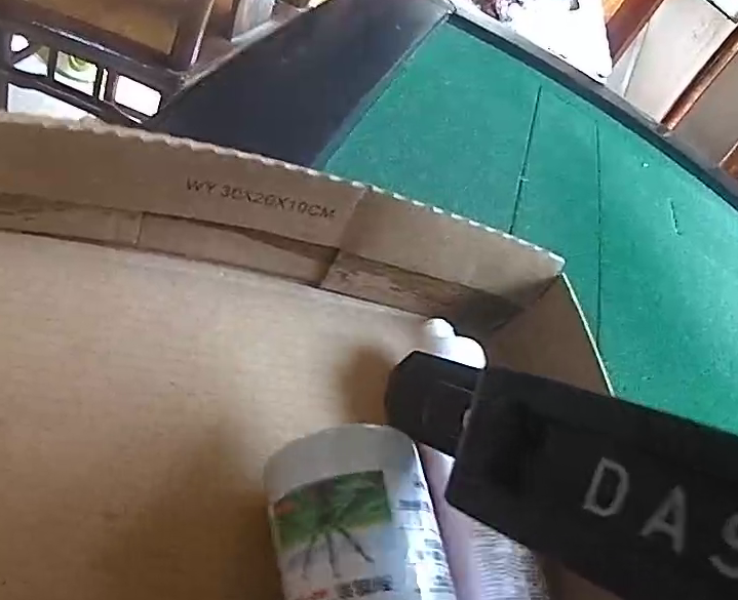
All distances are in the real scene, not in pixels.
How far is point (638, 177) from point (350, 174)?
0.237 meters

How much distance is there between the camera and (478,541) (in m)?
0.125

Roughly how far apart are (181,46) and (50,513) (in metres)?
0.785

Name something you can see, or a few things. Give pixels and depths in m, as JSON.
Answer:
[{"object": "bottle", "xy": [372, 576], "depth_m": 0.103}, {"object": "box", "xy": [138, 207], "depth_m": 0.161}]

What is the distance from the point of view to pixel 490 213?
0.940 ft

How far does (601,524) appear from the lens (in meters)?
0.057

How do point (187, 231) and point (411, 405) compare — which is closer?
point (411, 405)

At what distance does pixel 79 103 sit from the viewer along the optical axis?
0.907m

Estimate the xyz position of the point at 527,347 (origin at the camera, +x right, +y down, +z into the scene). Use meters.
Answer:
(0.052, 0.014, 0.203)

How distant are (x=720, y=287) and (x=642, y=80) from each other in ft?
5.921

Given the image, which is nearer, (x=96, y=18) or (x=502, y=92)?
(x=502, y=92)

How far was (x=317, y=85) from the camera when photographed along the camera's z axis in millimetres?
305

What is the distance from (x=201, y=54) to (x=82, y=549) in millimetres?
834

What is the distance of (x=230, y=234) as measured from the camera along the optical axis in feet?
0.570

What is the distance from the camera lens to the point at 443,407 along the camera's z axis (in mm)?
130

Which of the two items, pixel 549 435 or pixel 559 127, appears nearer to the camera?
pixel 549 435

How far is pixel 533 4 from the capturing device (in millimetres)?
1500

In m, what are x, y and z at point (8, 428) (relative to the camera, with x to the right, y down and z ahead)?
(-0.082, 0.025, 0.125)
